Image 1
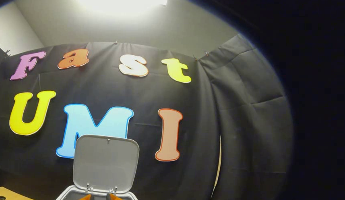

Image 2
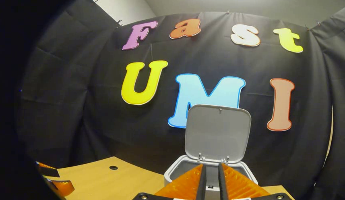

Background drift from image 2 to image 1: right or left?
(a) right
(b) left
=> (b) left
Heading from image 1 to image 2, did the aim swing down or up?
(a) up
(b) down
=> (b) down
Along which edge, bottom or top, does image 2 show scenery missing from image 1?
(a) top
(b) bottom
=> (b) bottom
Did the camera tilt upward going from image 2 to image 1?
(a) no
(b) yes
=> (b) yes
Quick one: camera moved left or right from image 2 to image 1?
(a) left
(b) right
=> (b) right
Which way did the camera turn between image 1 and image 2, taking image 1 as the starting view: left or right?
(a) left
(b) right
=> (a) left
